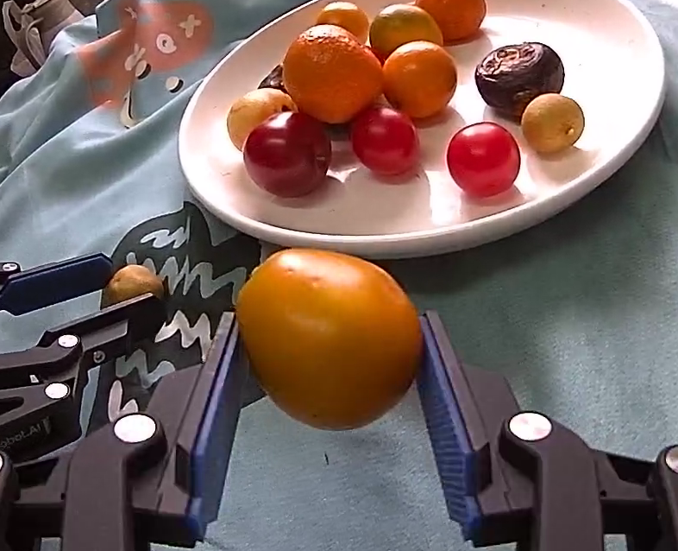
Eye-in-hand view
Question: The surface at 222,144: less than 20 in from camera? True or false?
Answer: true

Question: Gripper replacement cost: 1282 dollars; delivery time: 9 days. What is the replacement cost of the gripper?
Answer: The gripper replacement cost is 1282 dollars.

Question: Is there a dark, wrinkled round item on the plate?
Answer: Yes, there is.

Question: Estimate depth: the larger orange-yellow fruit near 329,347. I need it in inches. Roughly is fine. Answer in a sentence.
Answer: I'd say 4 in.

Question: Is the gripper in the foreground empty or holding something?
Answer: It is holding a smooth orange-yellow fruit between its jaws.

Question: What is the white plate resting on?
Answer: The white plate is resting on a blue-green cloth.

